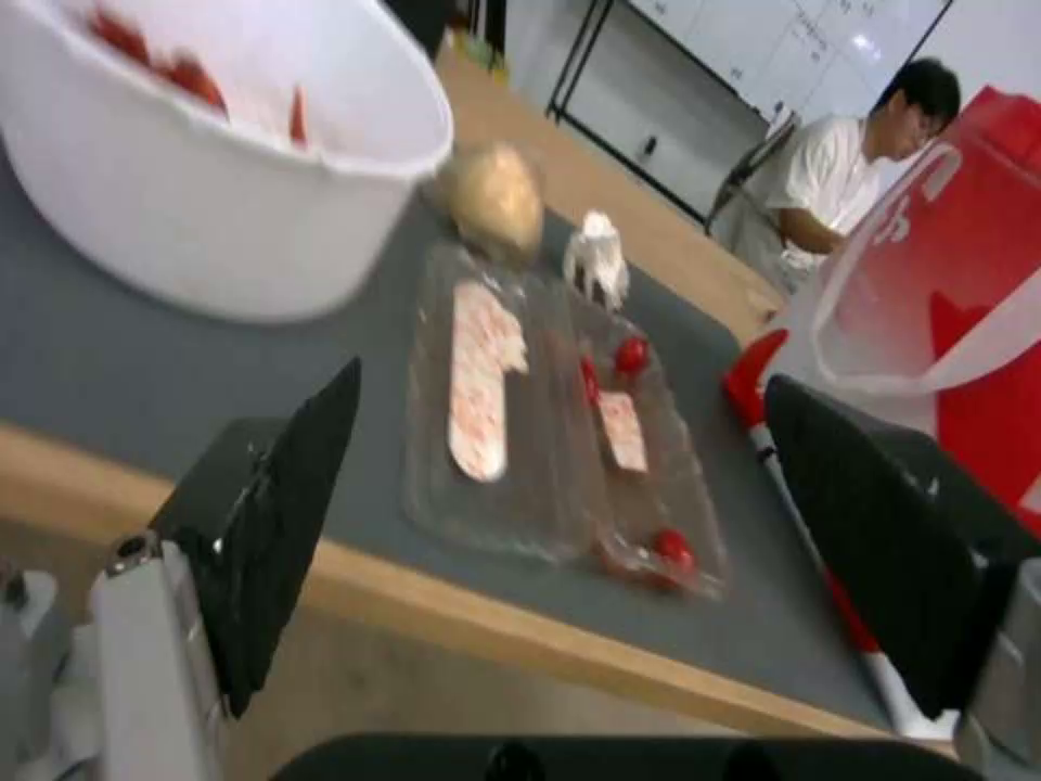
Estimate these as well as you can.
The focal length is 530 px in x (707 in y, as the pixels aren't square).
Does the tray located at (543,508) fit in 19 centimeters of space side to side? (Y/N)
Y
